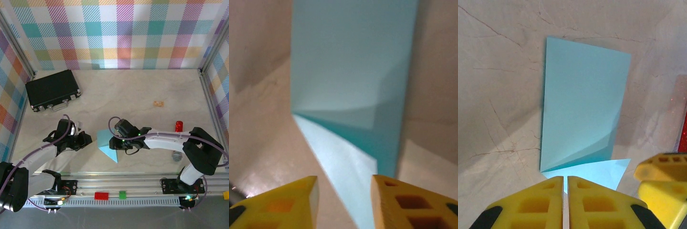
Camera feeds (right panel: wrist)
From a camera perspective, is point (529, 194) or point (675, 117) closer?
point (529, 194)

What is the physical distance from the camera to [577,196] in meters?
0.069

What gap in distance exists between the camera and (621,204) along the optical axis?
0.213 ft

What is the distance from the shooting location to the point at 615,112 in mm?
214

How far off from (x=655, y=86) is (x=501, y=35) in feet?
0.820

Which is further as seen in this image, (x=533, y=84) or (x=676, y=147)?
(x=676, y=147)

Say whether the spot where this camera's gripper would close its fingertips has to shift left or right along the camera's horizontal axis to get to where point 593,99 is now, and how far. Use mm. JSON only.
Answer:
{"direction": "right", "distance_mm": 23}

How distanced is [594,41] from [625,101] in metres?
0.090

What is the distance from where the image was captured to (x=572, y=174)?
175 mm

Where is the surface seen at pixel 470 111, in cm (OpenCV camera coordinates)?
(-5.5, -0.2, 9.9)

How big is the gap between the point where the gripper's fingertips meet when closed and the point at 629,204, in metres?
0.037

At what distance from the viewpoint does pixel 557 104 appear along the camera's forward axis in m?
0.146

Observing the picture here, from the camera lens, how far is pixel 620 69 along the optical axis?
0.204 meters

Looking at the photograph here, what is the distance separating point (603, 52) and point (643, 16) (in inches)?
3.58

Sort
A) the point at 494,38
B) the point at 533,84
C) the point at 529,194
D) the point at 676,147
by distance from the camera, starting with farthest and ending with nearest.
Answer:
the point at 676,147
the point at 533,84
the point at 494,38
the point at 529,194

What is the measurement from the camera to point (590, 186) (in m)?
0.078

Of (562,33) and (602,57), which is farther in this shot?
(602,57)

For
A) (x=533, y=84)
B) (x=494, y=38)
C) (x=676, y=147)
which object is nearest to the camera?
(x=494, y=38)

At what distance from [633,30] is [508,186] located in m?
0.200

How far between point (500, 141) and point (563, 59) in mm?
75

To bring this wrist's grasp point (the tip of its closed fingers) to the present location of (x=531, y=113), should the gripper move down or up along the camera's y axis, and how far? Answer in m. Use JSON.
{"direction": "up", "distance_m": 0.036}

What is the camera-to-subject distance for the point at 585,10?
149mm

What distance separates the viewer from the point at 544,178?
15.0 cm

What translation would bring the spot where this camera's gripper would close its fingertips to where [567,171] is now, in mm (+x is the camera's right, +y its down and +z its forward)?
(-1, 17, 77)

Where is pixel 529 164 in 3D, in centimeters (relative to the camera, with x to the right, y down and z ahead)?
(-3.2, 3.7, 13.6)

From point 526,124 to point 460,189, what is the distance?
0.054 metres

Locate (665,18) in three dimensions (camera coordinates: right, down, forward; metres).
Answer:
(0.133, -0.137, 0.272)
